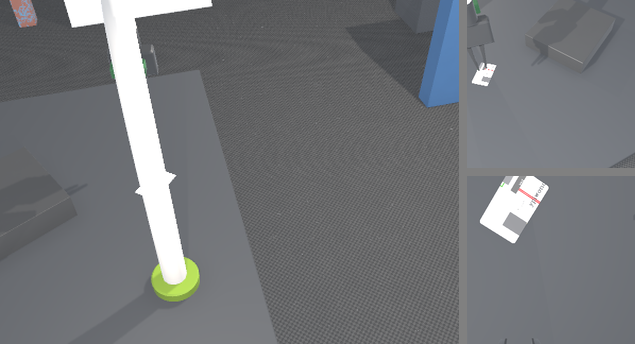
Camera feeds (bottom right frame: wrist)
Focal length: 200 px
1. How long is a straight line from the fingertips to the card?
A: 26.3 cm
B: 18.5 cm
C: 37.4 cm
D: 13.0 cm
B
